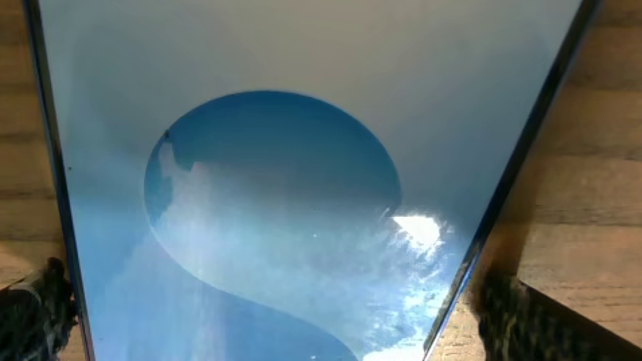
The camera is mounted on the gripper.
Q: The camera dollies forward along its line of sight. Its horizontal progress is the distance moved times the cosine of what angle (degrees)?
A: About 56°.
